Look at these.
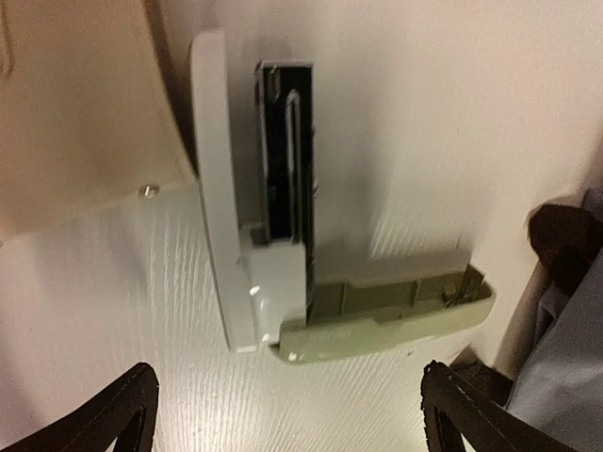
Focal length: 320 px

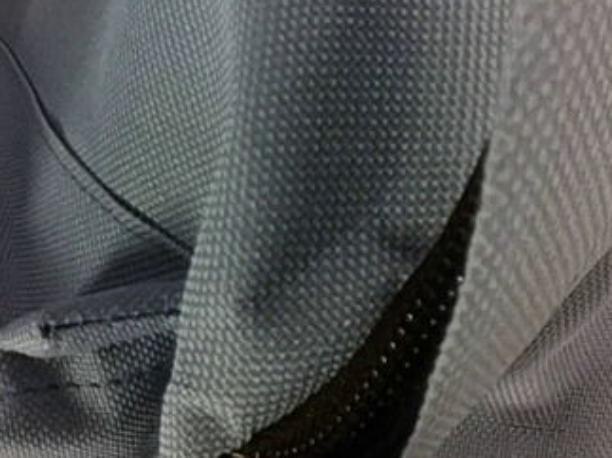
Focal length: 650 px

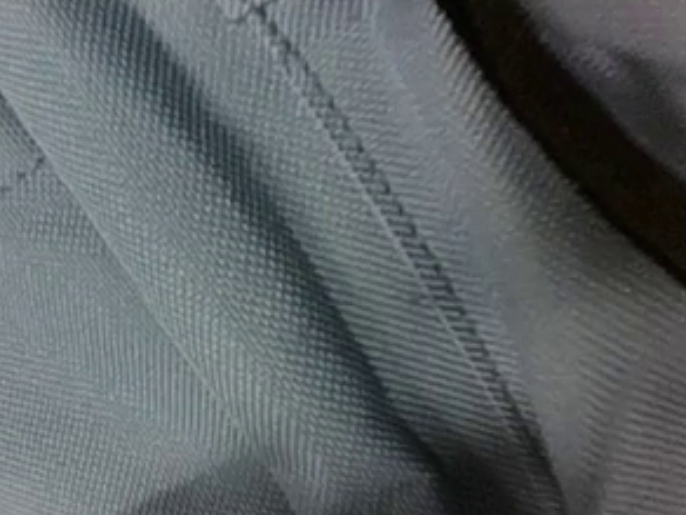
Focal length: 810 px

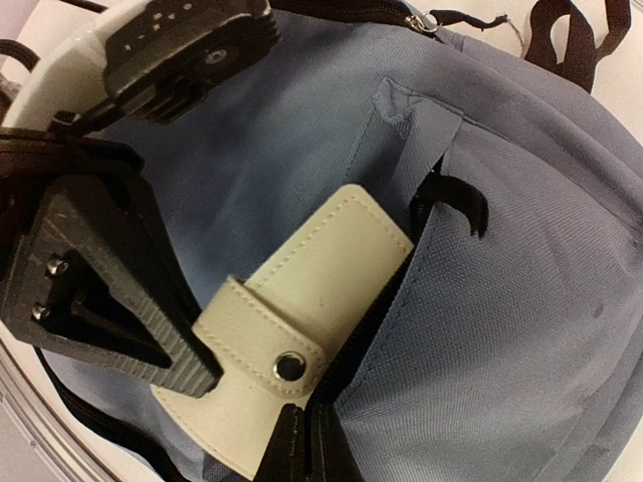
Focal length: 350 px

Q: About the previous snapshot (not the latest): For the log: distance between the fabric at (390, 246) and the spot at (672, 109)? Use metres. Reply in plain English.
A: ~0.047 meters
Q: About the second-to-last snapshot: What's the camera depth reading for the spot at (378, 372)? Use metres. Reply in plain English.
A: 0.112 meters.
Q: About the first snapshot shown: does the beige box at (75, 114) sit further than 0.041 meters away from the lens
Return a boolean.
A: true
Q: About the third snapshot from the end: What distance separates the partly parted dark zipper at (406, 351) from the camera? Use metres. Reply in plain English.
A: 0.074 meters.
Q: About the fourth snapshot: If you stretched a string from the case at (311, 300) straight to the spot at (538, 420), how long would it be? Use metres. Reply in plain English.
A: Close to 0.123 meters.
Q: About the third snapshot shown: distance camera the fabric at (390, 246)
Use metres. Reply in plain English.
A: I'd say 0.108 meters.
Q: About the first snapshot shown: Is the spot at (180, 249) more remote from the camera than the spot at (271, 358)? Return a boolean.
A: false
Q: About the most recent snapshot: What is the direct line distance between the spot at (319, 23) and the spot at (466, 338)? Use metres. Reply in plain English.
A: 0.171 meters or so.
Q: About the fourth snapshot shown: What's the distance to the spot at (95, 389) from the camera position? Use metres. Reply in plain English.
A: The depth is 0.179 meters.
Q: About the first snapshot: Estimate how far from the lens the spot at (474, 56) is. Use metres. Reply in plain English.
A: I'd estimate 0.108 meters.
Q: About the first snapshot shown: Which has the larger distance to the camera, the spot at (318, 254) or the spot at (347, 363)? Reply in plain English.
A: I think the spot at (347, 363).
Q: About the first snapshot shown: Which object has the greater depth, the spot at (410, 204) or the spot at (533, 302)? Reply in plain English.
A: The spot at (533, 302) is the more distant one.
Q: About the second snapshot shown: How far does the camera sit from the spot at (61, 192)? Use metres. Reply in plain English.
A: Its depth is about 0.108 meters.
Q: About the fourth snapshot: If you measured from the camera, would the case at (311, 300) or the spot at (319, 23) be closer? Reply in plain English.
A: The case at (311, 300) sits closer.
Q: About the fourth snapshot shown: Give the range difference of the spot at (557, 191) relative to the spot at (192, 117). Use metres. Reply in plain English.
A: Approximately -0.054 meters.
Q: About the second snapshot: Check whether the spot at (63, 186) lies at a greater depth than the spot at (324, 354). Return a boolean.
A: true
